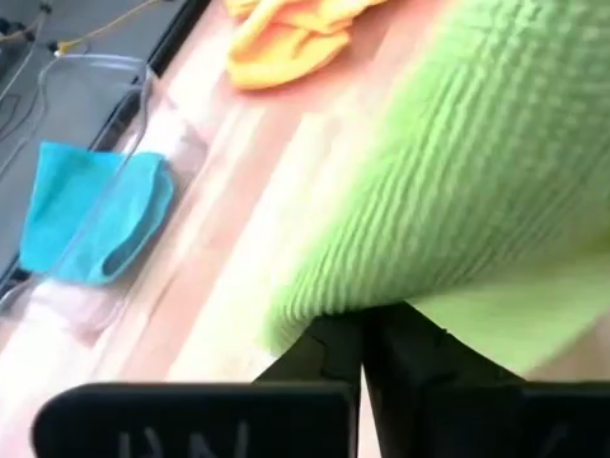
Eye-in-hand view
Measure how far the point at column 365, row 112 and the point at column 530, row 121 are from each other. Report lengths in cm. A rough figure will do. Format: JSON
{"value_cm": 33}
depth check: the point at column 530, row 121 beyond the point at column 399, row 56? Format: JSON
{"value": false}
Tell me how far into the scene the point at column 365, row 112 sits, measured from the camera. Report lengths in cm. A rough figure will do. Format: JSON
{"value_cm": 39}
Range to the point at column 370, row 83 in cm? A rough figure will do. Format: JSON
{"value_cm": 41}
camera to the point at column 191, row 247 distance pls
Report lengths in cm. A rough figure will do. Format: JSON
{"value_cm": 40}
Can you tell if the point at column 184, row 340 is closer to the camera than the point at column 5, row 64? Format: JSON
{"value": true}
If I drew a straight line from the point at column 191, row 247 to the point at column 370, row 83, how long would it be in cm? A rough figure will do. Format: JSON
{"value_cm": 24}
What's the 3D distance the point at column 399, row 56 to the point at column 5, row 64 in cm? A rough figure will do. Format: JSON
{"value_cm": 295}
